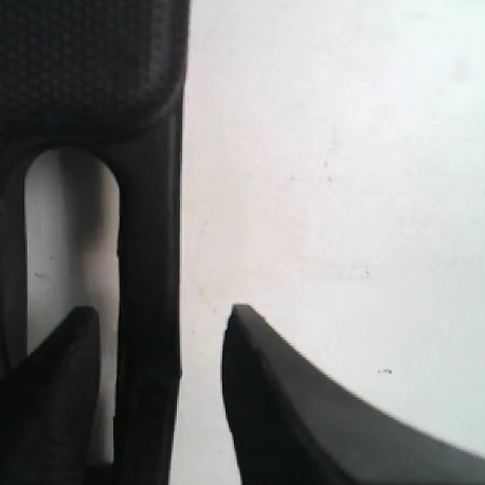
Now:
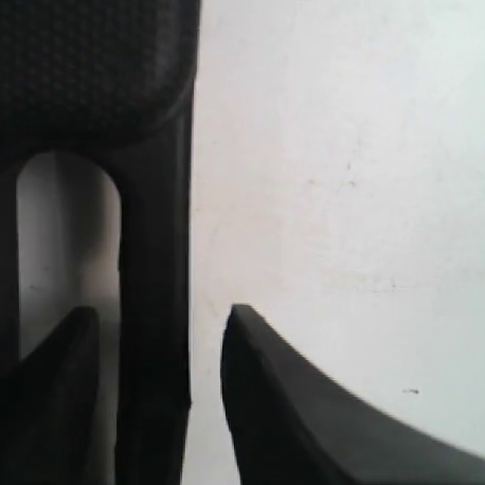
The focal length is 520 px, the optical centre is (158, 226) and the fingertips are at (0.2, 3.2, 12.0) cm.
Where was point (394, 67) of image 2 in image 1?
[366, 73]
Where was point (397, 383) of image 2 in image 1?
[372, 364]
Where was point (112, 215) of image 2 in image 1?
[111, 207]
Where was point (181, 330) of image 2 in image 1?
[173, 310]
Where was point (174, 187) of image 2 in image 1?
[166, 178]
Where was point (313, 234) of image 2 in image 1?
[294, 226]
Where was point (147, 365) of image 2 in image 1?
[143, 337]
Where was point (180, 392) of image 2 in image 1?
[172, 365]
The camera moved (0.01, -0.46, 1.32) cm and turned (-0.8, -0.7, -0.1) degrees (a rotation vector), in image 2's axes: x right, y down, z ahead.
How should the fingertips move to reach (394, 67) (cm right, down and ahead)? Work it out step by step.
Match in image 1: (366, 73)
Lens distortion: small
Corrected for the turn = (366, 73) rotated by (0.8, 0.7, 0.1) degrees = (375, 65)
Disparity in x = 375 - 394 = -19 px
Pixels from centre = 375 - 158 = 217 px
Depth = (focal length · move right - pixels from centre · move ahead) / disparity = (520 · 0.01 - 217 · 1.32) / (-19) = (5.2 - 286.44) / (-19) = -281.24 / (-19) = 14.8 cm
Right of the camera = (x - centre x) · depth / focal length = (394 - 158) · 14.8 / 520 = 6.7 cm
Down from the camera = (y - centre y) · depth / focal length = (67 - 226) · 14.8 / 520 = -4.5 cm
From the fingertips = (right, down, depth) - fingertips = (6.7, -4.5, 14.8) - (0.2, 3.2, 12.0) = (6.5, -7.7, 2.8) cm
Between the fingers? no
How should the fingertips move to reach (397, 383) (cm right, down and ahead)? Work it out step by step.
Match in image 1: (372, 364)
Lens distortion: small
Corrected for the turn = (372, 364) rotated by (0.8, 0.7, 0.1) degrees = (378, 357)
Disparity in y = 357 - 383 = -26 px
Pixels from centre = 357 - 226 = 131 px
Depth = (focal length · move down - pixels from centre · move ahead) / disparity = (520 · (-0.46) - 131 · 1.32) / (-26) = (-239.2 - 172.92) / (-26) = -412.12 / (-26) = 15.9 cm
Right of the camera = (x - centre x) · depth / focal length = (397 - 158) · 15.9 / 520 = 7.3 cm
Down from the camera = (y - centre y) · depth / focal length = (383 - 226) · 15.9 / 520 = 4.8 cm
From the fingertips = (right, down, depth) - fingertips = (7.3, 4.8, 15.9) - (0.2, 3.2, 12.0) = (7.1, 1.6, 3.9) cm
Between the fingers? no
